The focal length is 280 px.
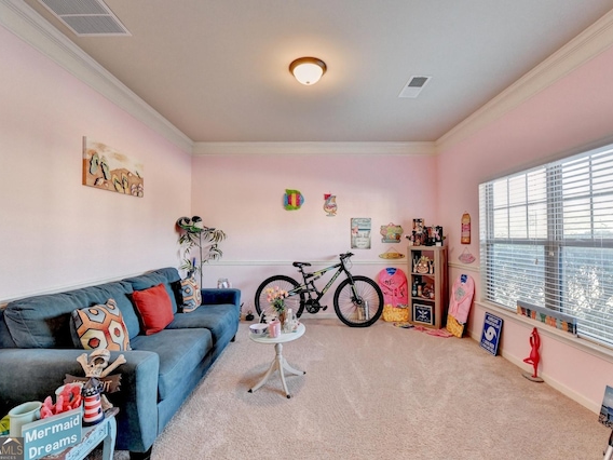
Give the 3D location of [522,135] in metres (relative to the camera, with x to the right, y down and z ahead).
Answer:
(2.06, -0.90, 2.73)

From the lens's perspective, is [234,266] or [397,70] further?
[234,266]

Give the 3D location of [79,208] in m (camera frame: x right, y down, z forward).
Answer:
(-1.88, -0.17, 2.27)

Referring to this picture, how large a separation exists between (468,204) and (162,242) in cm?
396

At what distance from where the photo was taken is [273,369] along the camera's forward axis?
95.5 inches

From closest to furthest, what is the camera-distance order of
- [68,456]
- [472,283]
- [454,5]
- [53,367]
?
[68,456] → [53,367] → [454,5] → [472,283]

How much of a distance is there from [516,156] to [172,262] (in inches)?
166

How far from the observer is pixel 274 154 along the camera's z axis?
4.41 meters

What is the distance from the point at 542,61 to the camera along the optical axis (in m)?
2.37

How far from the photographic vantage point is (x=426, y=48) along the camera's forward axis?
2.18m

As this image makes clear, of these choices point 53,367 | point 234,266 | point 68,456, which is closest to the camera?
point 68,456

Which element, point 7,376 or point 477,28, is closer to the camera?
point 7,376

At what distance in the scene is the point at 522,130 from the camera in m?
2.72

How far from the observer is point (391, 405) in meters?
2.14

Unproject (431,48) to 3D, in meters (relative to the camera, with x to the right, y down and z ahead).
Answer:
(0.95, -1.40, 2.18)

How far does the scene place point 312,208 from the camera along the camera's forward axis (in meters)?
4.42

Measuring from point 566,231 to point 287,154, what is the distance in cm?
340

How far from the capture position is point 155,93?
112 inches

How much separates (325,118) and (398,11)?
5.51 feet

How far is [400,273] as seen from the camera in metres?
4.41

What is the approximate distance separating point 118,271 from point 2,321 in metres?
1.07

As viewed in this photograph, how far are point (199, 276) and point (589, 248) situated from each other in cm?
441

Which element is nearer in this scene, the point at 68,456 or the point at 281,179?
the point at 68,456
